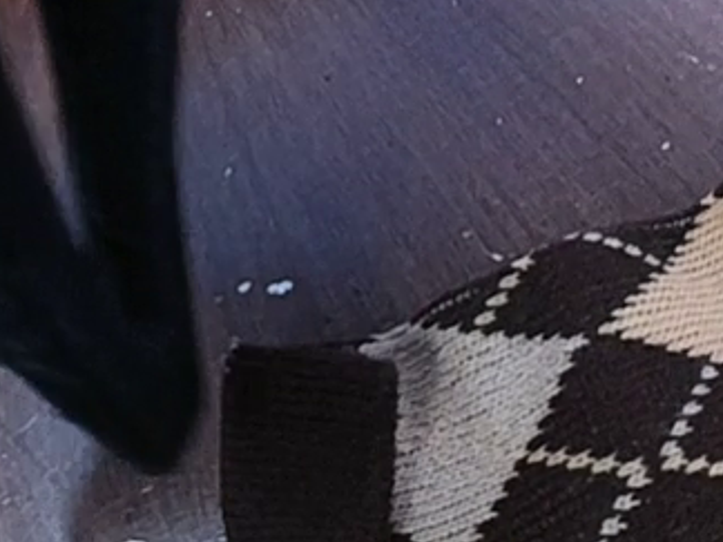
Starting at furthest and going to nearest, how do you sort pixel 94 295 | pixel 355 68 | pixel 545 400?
pixel 355 68 > pixel 545 400 > pixel 94 295

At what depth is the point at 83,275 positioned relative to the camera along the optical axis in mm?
69

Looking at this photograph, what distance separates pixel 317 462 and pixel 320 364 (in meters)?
0.014

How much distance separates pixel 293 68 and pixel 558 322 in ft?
0.289

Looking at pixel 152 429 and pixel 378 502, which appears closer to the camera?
pixel 152 429

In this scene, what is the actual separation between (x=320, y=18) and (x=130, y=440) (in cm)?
12.0

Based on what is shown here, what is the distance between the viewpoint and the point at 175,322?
0.288ft

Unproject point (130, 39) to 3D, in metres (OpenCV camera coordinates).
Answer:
(-0.026, -0.026, 0.080)

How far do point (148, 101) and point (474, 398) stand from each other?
0.060m

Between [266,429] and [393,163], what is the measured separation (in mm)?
58

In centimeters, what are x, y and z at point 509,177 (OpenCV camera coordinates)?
(2.6, -1.6, 13.2)

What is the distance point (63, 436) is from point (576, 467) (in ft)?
0.299

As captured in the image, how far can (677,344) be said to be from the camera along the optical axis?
0.327ft

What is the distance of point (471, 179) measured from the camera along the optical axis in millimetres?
134

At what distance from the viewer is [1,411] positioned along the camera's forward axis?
139 millimetres

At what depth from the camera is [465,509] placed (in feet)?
0.326

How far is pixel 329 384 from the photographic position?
10.8 centimetres

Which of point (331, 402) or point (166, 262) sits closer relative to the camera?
point (166, 262)

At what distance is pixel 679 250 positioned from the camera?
0.355 feet

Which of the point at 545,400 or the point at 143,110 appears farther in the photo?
the point at 545,400

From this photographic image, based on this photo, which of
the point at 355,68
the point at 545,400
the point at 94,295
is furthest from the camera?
the point at 355,68

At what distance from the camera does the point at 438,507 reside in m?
0.101

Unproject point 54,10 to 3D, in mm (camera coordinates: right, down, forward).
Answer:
(-36, -31, 80)
